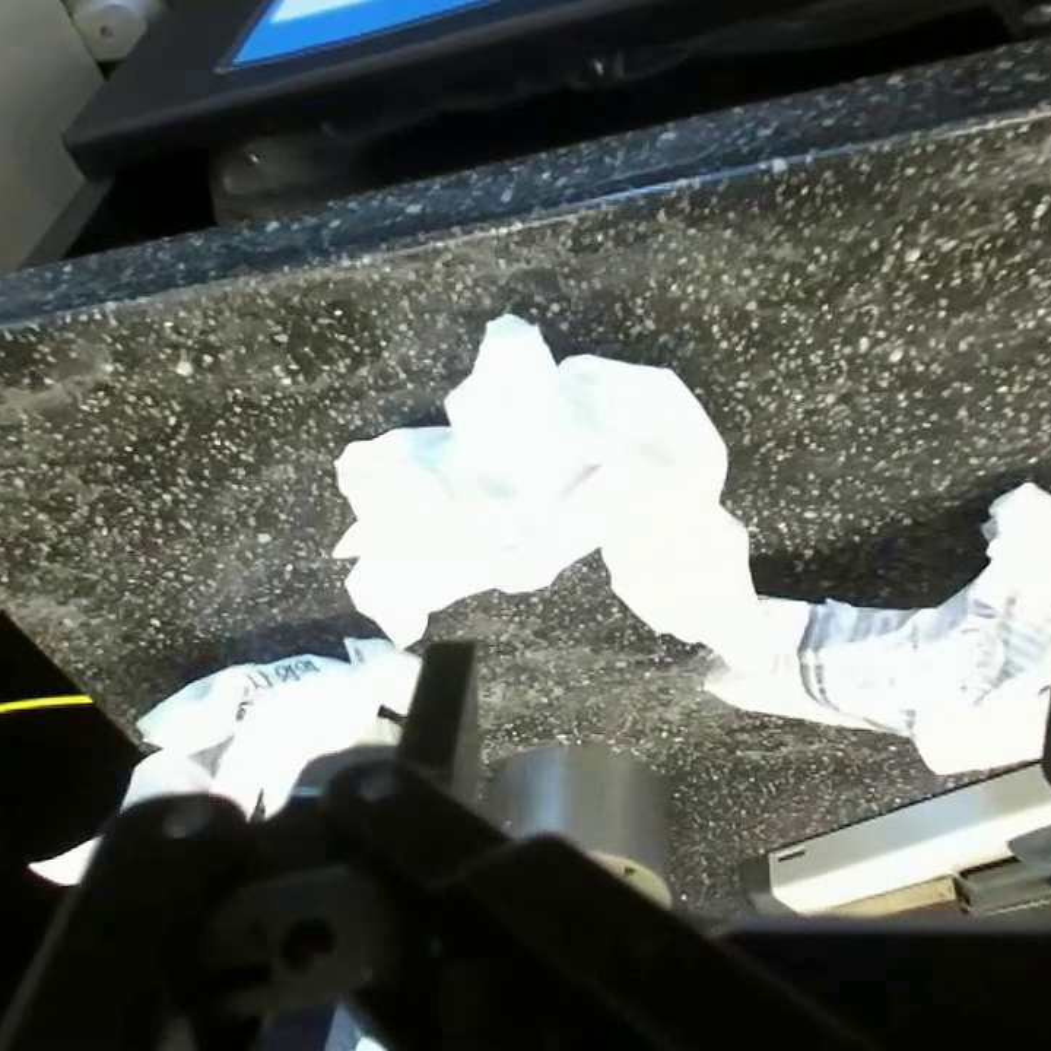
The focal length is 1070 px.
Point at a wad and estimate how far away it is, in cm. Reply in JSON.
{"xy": [529, 482], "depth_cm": 31.7}
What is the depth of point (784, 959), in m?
0.092
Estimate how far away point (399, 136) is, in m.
0.466
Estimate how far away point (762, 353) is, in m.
0.298
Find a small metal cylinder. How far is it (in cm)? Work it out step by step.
Pixel: (583, 810)
Edges: (498, 763), (670, 839)
Apparent size = √((670 − 498)² + (839 − 763)²) = 188 px
Actual size ≈ 8.1 cm
Depth = focal length × actual size ÷ apparent size = 1070 × 8.1 ÷ 188 = 46.1 cm
